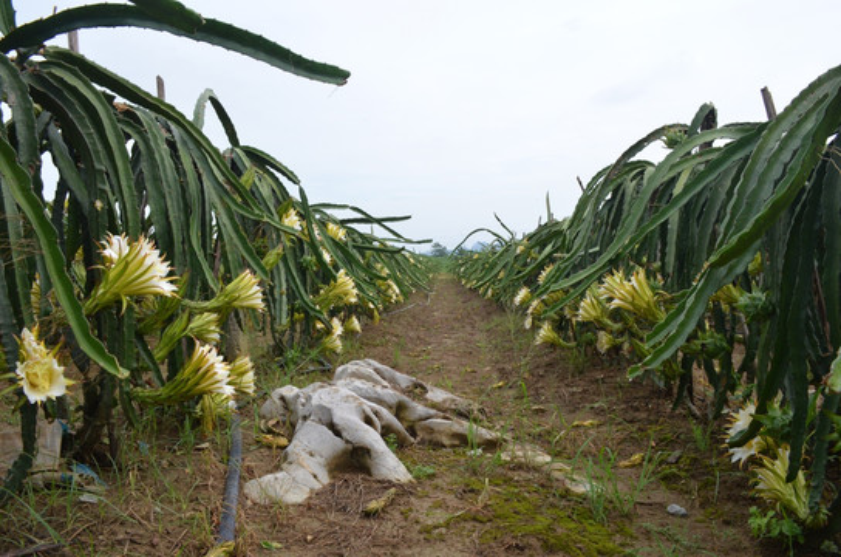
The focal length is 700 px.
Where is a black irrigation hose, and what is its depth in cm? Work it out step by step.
Pixel: (232, 483)
Opposite edges: (224, 542), (238, 415)
Size in the image = sqrt((238 - 224)^2 + (542 - 415)^2) = 128 px
Actual size: about 47.0 cm
Depth = focal length * actual size / size in the image = 700 * 47.0 / 128 = 257.0 cm
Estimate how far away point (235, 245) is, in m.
3.034
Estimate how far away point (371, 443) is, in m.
3.214
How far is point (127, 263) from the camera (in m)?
2.186
